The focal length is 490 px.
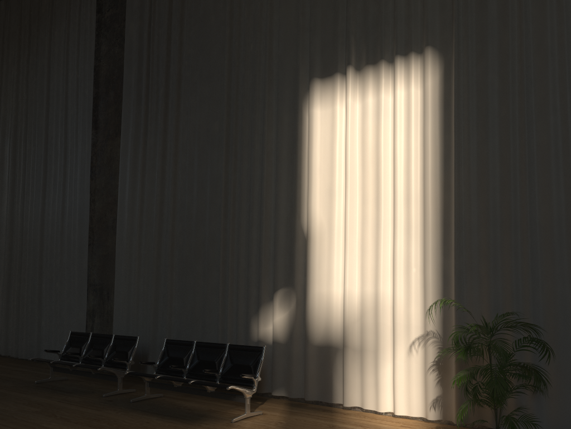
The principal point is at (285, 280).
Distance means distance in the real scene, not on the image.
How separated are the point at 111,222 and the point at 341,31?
5465mm

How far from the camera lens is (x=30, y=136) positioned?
10945 mm

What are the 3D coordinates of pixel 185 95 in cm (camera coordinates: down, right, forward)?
(-309, -166, 818)

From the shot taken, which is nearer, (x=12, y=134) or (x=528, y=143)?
(x=528, y=143)

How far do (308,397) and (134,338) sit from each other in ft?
9.45

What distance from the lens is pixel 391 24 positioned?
6199 millimetres

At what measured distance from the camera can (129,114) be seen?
9.02 m

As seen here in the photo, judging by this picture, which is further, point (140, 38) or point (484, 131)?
point (140, 38)

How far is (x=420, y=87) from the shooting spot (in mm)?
5935

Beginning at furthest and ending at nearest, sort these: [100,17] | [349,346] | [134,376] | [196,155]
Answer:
[100,17] → [134,376] → [196,155] → [349,346]

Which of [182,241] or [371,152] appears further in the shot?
[182,241]

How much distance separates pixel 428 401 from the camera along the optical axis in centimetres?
561

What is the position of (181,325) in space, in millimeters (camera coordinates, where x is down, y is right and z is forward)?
(722, -1691, 7971)

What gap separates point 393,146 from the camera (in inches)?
238

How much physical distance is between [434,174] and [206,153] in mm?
3769

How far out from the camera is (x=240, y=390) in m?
5.68

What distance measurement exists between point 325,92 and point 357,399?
161 inches

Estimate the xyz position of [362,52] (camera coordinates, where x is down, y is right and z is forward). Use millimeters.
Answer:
(-2959, 1004, 6369)

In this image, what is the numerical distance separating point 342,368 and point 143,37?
700 centimetres

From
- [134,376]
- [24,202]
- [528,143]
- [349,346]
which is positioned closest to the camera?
[528,143]

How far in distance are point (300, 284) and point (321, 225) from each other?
0.86 meters

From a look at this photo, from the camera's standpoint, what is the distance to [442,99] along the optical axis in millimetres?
5761

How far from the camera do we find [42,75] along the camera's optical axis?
424 inches
